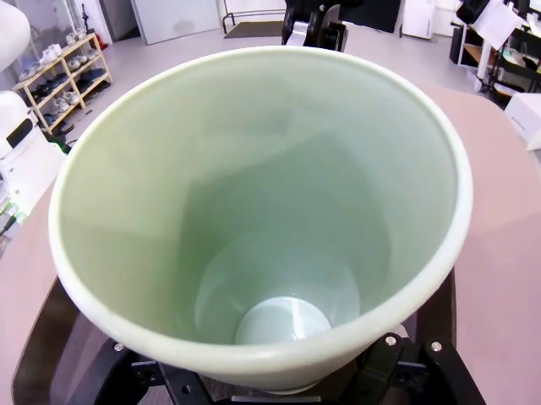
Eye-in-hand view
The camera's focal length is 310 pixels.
### I'd like the distance from the camera to the tumbler at [254, 212]. Measure in cm.
14.4 centimeters

### From this vantage point, how far off is the spot at pixel [28, 136]? Measure in cm.
38.9 centimeters

### How far is the spot at pixel [86, 126] from where the picture was taken? Measure in cm.
214.9 centimeters

### How far back from the lens is the spot at pixel [510, 213]? Measure in cm.
22.0 centimeters

### Does the gap between the lens and the spot at pixel [348, 104] exceed 4 centimeters? (Y/N)
Y

